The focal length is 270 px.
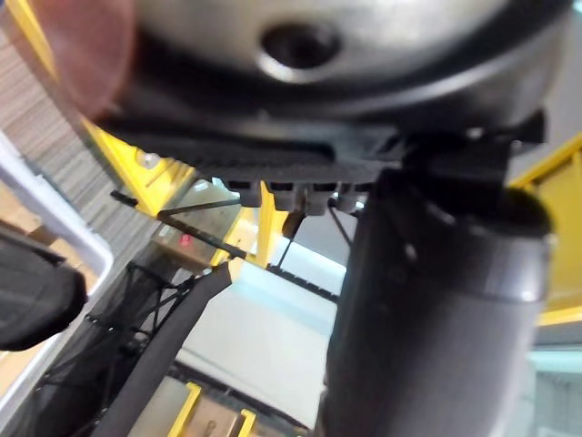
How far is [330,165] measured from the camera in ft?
0.208

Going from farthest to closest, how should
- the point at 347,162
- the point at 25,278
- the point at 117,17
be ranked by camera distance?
the point at 25,278 > the point at 347,162 > the point at 117,17

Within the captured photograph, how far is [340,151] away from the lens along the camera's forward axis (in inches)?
2.06

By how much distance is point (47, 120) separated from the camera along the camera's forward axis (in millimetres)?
795

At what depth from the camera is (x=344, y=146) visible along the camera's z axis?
0.165ft

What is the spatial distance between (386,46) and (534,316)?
4.5cm

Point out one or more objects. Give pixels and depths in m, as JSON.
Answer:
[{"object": "housing", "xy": [36, 295], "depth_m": 0.351}]

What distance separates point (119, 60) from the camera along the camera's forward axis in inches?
1.59

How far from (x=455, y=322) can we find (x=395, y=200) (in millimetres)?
21

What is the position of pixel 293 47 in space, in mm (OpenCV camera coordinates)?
(-1, -26, 39)

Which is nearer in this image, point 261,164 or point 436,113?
point 436,113

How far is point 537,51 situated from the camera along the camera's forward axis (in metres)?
0.036

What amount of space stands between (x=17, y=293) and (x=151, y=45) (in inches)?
17.37

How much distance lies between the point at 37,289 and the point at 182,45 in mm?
462

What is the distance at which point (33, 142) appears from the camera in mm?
788

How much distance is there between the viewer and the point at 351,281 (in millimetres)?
54

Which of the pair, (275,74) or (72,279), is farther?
(72,279)

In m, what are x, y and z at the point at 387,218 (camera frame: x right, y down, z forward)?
(0.015, -0.003, 0.048)
